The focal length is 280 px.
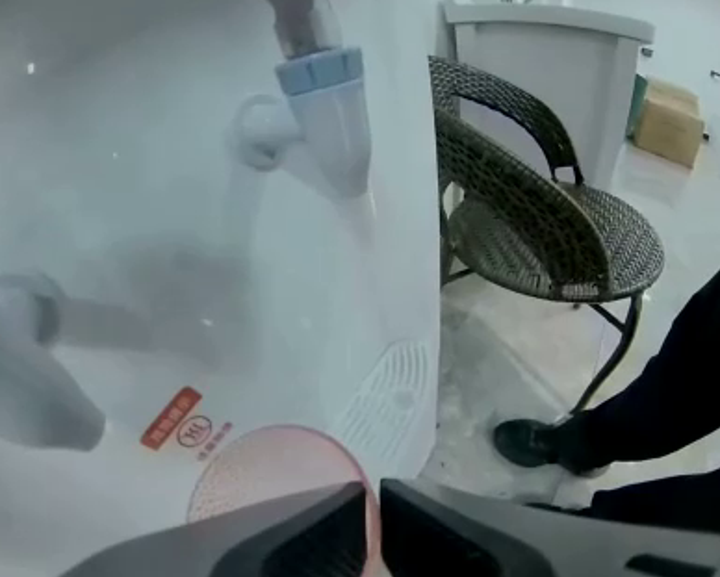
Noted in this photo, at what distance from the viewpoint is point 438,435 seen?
60.0 cm

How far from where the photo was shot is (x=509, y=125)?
711mm

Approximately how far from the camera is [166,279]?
93mm

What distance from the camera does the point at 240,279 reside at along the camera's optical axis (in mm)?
117

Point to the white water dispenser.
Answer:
[115, 221]

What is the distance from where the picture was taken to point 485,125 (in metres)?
0.754

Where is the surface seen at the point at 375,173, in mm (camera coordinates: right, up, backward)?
(8, 63, -151)

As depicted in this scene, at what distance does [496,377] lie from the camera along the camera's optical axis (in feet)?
2.211

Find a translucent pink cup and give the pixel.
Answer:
[266, 466]

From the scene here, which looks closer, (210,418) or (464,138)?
(210,418)

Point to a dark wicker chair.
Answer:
(540, 229)

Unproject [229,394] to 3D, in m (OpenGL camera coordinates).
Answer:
(-0.065, -0.050, -0.124)

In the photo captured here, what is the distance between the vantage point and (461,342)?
776mm

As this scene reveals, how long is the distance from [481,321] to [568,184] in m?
0.450

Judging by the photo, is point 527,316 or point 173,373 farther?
point 527,316

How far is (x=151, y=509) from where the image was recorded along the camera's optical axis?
8.7 cm

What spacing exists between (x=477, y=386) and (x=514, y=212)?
535mm

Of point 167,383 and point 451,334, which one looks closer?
point 167,383

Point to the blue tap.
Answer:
(314, 88)

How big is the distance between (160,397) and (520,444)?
2.269ft

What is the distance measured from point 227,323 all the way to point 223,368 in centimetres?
2.2
